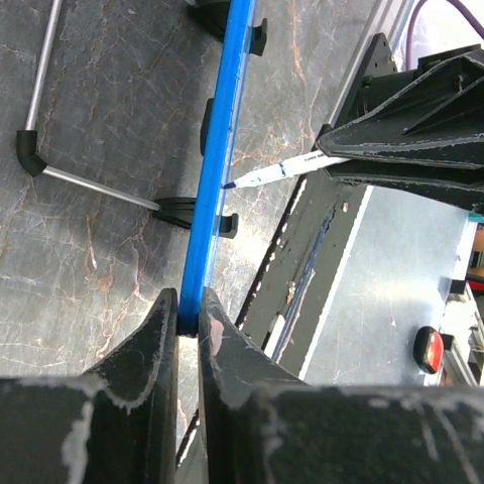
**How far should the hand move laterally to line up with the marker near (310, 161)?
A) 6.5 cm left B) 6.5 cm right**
B

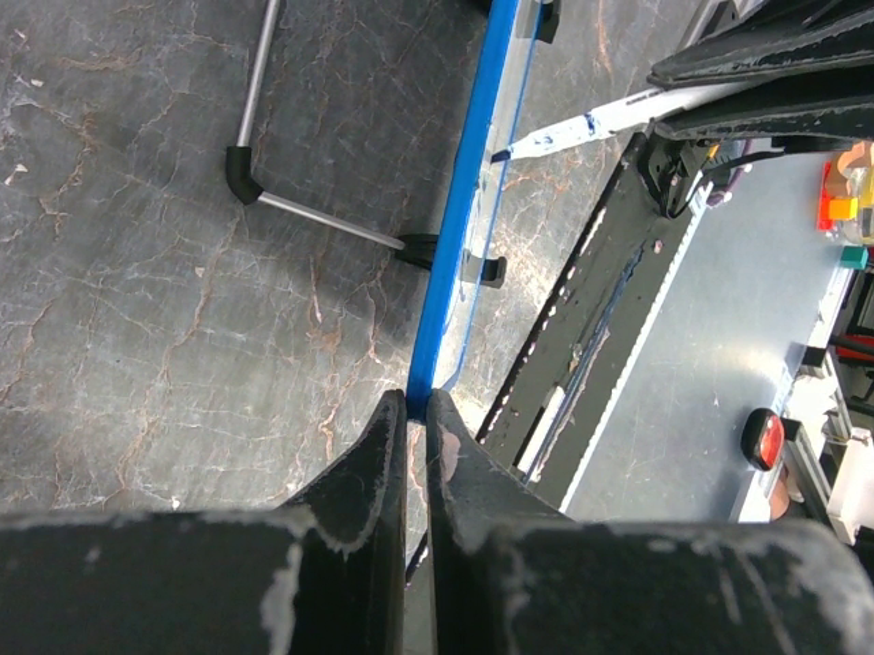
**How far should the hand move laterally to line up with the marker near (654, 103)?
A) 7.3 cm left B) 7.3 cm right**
B

